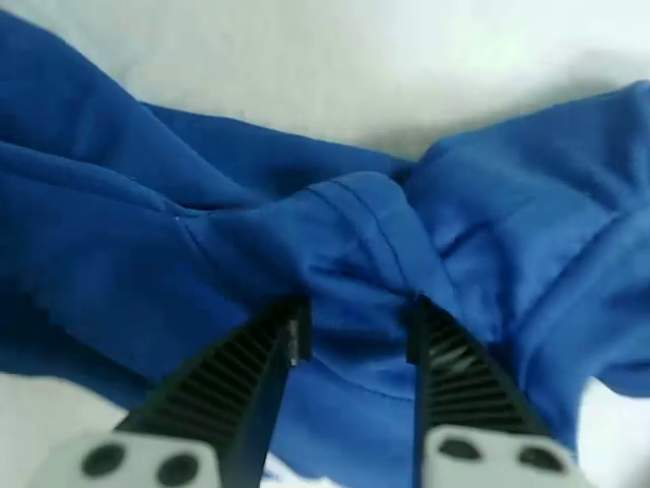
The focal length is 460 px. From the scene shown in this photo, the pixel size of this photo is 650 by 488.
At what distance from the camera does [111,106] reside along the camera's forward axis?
0.14 m

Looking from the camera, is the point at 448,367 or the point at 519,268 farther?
the point at 519,268

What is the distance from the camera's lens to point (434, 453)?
7.3cm

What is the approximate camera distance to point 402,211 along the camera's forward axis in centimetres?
13.6

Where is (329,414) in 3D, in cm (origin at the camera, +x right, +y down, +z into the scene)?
(-0.2, 5.7, 15.5)

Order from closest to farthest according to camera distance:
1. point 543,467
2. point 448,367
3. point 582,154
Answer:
point 543,467
point 448,367
point 582,154

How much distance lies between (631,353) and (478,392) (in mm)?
85

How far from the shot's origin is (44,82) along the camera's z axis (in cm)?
14.2

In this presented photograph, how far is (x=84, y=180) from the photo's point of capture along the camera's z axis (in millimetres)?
143

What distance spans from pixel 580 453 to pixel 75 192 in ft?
0.69

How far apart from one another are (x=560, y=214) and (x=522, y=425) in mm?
73

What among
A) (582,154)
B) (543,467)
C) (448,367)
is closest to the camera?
(543,467)

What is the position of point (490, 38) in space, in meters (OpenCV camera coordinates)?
(0.048, -0.064, 0.144)

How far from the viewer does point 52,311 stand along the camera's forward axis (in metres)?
0.16

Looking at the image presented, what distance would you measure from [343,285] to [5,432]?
0.15 m

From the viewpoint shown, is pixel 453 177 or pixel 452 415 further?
pixel 453 177

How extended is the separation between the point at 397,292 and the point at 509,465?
0.07m

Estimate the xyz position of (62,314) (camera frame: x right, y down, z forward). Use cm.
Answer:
(-9.3, 2.4, 15.7)

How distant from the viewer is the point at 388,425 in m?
0.16

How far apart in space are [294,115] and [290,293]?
5.8 cm

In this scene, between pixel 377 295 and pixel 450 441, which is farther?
pixel 377 295

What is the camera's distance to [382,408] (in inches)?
6.05

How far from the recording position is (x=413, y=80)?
0.15m
